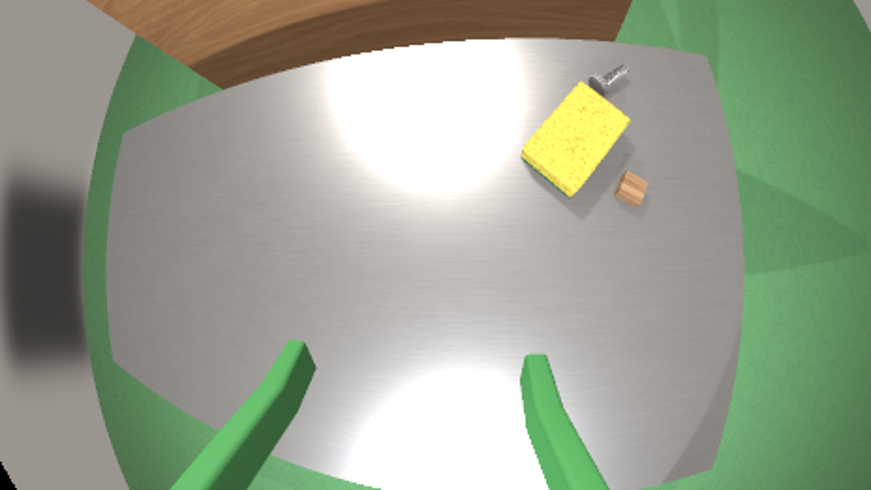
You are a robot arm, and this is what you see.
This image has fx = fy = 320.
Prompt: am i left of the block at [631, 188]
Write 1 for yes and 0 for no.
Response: 1

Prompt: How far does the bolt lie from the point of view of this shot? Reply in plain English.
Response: 33.4 cm or so.

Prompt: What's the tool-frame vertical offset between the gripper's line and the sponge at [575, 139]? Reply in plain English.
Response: Move 3.6 cm up.

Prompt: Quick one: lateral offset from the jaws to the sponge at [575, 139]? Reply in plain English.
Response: My estimate is 13.7 cm right.

